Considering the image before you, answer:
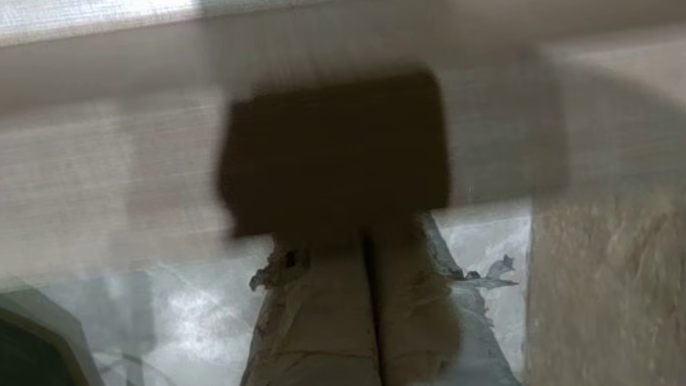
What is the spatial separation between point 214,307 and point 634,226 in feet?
1.25

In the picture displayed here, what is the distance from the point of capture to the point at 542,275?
610mm

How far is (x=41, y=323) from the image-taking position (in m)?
0.60

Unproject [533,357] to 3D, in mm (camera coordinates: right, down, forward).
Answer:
(196, 170, 663)

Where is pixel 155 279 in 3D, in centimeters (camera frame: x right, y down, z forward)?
(-18.1, 8.4, 60.2)

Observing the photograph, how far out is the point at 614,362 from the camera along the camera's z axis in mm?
502

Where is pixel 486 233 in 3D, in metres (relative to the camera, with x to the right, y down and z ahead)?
(0.136, 0.039, 0.618)

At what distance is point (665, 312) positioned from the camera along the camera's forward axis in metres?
0.42

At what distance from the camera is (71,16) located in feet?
0.52

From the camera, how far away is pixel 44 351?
570 millimetres

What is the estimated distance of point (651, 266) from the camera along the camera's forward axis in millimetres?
433

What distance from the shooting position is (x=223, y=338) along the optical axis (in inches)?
25.09

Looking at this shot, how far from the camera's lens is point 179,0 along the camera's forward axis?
0.521 ft
